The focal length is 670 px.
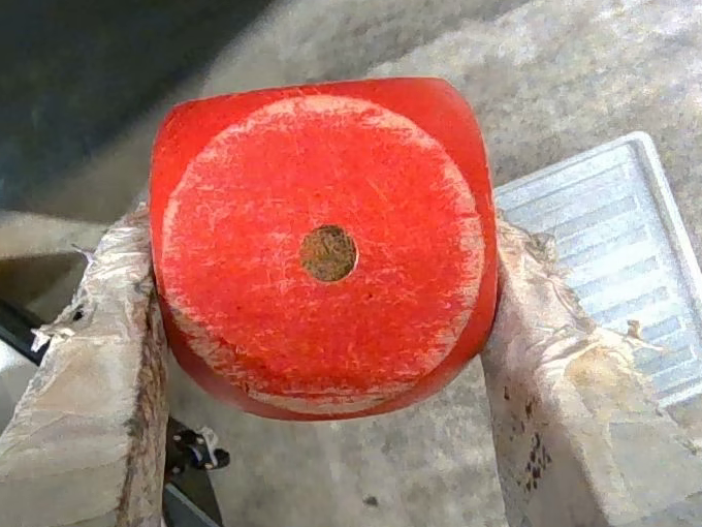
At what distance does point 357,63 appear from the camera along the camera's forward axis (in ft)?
2.21

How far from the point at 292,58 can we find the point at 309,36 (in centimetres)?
2.7

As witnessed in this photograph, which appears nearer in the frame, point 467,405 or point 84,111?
point 84,111

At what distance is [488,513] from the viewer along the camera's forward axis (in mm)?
708

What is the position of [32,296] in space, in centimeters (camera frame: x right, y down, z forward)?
(-33.0, 3.4, 64.8)

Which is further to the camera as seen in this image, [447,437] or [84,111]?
[447,437]

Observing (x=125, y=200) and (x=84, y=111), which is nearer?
(x=84, y=111)

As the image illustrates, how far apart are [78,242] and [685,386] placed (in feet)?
2.10

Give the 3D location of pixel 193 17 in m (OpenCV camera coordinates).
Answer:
(-0.060, -0.092, 0.244)

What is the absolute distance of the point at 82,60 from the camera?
23.9 centimetres

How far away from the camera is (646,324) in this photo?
0.71 meters

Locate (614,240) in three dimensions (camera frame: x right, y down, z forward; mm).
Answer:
(261, -23, 707)

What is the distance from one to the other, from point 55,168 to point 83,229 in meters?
0.44

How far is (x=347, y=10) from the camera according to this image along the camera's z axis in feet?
2.20

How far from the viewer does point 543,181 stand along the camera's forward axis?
0.70 m

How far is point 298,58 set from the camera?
2.189ft

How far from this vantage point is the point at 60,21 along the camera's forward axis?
236mm

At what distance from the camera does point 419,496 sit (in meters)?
0.70

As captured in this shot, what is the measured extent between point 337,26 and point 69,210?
329 mm

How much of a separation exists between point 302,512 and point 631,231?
44.1 cm

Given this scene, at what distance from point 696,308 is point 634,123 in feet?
0.65
